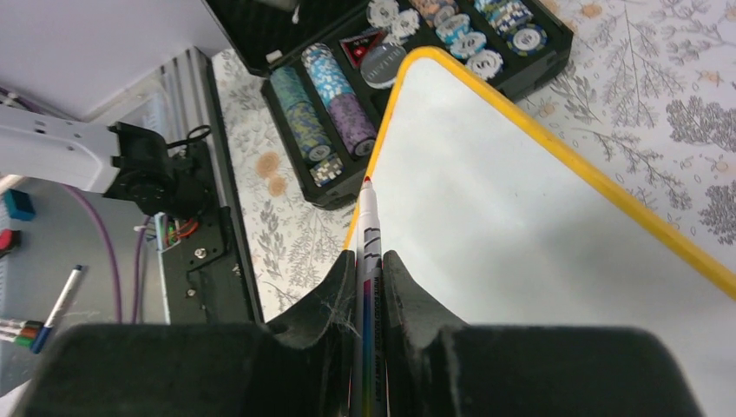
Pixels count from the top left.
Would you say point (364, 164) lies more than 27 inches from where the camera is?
no
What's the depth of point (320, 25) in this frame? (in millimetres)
503 millimetres
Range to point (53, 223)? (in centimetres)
65.6 centimetres
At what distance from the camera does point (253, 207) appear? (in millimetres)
519 millimetres
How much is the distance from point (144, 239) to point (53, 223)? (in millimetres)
235 millimetres
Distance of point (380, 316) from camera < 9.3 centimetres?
no
